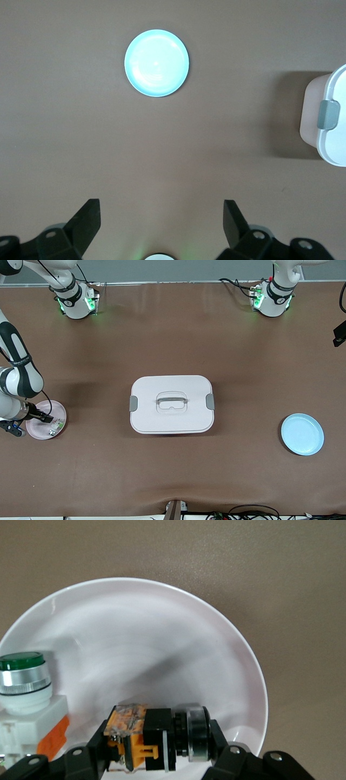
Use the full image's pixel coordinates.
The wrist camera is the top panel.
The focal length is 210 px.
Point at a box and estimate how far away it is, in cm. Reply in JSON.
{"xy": [330, 122], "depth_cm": 46.1}
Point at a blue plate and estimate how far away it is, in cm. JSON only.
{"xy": [157, 63], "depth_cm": 60.5}
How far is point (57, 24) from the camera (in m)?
0.609
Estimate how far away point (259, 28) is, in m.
0.578
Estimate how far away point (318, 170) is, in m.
0.639
